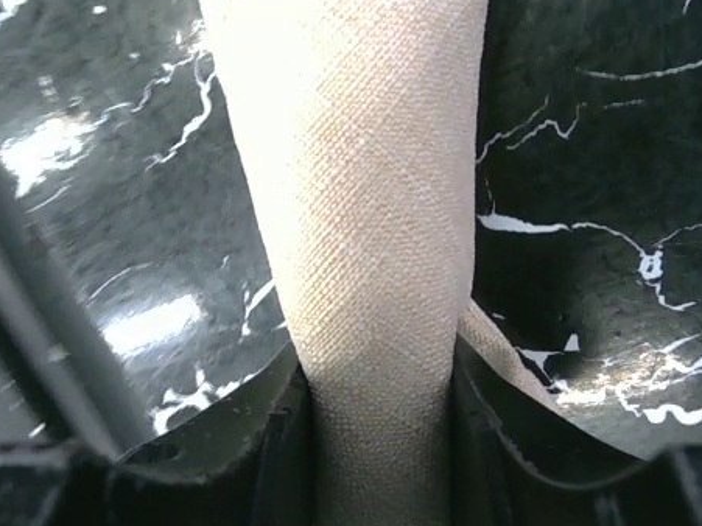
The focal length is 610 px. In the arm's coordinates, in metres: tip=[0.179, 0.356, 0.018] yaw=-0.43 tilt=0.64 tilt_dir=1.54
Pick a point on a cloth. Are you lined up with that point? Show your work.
Cloth: at (343, 5)
Going straight down, the gripper lands at: (390, 330)
Error right in the picture ~ 0.005 m (measured in the arm's xy plane; from this camera angle, the point appears left of the landing spot)
Error up in the picture ~ 0.073 m
Picture right, in the arm's axes = (cos(yaw), sin(yaw)) = (cos(-0.43), sin(-0.43)) = (0.909, -0.417)
Picture up, in the arm's axes = (-sin(yaw), cos(yaw)) = (0.417, 0.909)
Move = error right * picture right + error up * picture up = 0.005 * (0.909, -0.417) + 0.073 * (0.417, 0.909) = (0.035, 0.064) m
Goal = tip + move = (0.179, 0.356) + (0.035, 0.064) = (0.214, 0.420) m
Distance to move = sqrt(0.035**2 + 0.064**2) = 0.073 m
Lined up (within 0.02 m)? 0.073 >= 0.02, so no
